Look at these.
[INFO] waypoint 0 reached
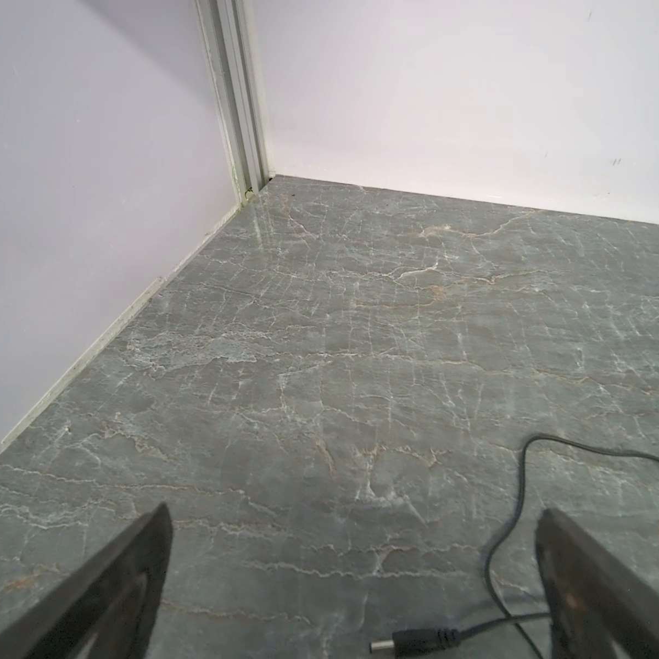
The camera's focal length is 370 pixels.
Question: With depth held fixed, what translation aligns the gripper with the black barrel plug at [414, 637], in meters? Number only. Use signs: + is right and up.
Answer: +0.030, -0.086

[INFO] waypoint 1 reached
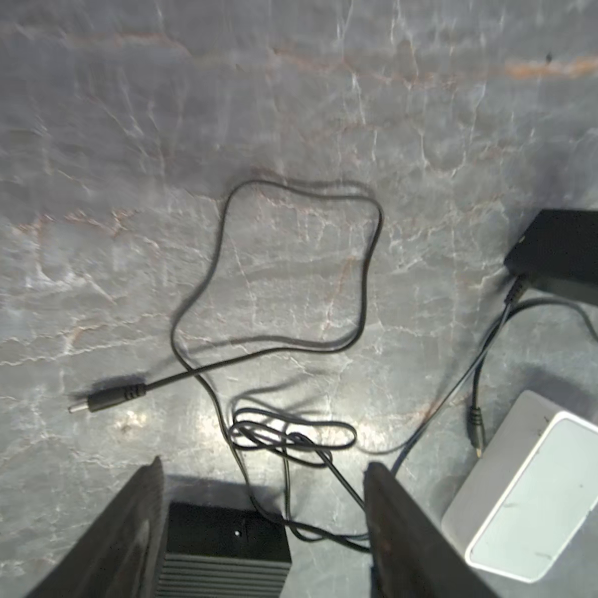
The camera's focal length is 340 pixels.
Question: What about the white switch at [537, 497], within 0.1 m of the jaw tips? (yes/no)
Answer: No.

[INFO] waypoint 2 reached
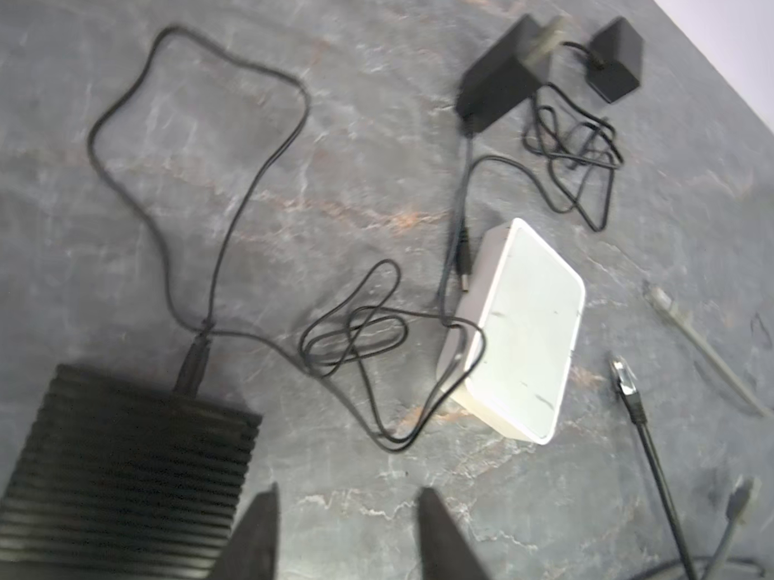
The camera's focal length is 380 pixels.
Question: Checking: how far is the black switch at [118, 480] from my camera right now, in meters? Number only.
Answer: 0.115

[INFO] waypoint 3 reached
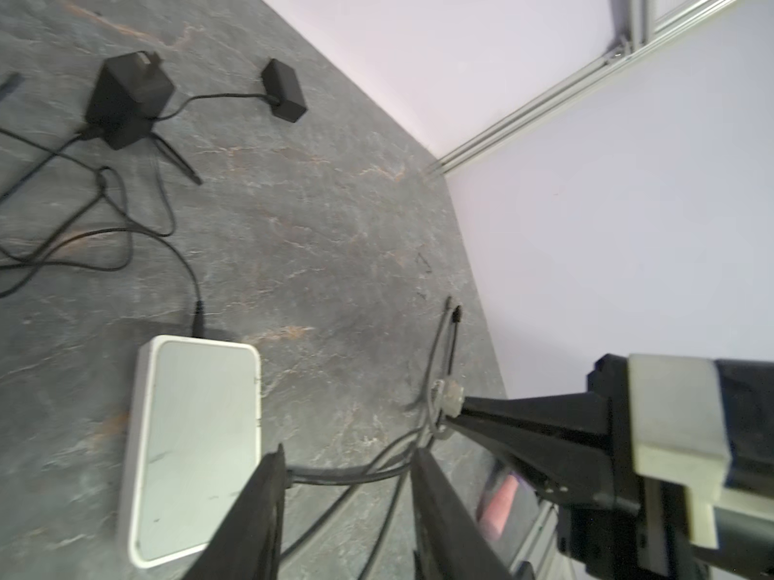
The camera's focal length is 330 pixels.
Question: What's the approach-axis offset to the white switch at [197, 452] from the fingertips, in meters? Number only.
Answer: 0.063

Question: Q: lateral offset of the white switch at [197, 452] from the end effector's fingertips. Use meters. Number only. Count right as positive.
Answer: -0.078

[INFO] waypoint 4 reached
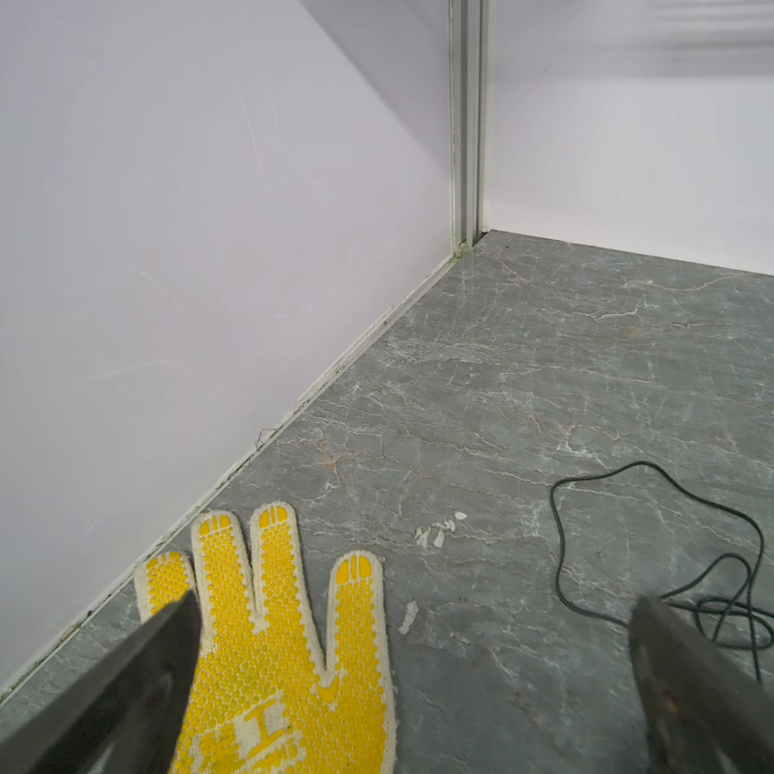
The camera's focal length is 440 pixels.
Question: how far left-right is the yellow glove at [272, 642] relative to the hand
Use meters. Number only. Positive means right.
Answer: -0.069

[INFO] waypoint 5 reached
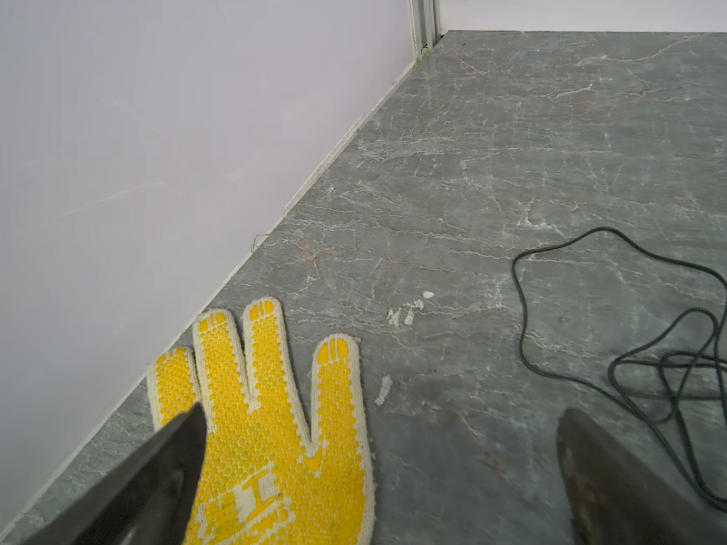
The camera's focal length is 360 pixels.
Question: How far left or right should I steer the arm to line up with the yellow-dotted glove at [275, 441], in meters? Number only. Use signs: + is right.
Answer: -0.055

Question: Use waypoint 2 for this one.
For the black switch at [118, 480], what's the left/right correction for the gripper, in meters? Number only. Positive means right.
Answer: -0.066

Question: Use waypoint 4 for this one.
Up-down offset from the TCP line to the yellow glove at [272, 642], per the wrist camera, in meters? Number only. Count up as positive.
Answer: -0.140

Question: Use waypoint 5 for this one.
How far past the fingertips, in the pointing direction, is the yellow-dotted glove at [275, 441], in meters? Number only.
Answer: 0.076

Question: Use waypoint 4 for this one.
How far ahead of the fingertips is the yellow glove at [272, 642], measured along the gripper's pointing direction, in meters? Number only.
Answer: 0.093

